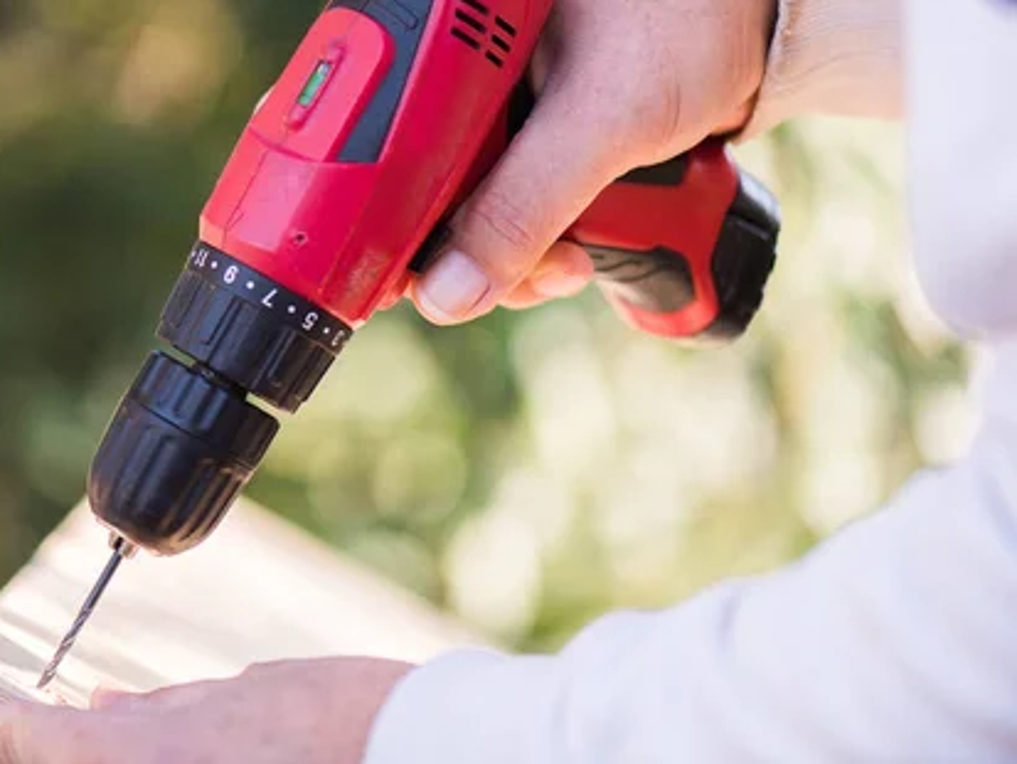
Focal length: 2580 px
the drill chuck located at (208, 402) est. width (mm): 38
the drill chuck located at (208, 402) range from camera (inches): 26
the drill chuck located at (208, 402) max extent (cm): 8
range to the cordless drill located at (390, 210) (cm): 68
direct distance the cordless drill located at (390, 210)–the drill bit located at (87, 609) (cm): 13
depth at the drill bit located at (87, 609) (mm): 691
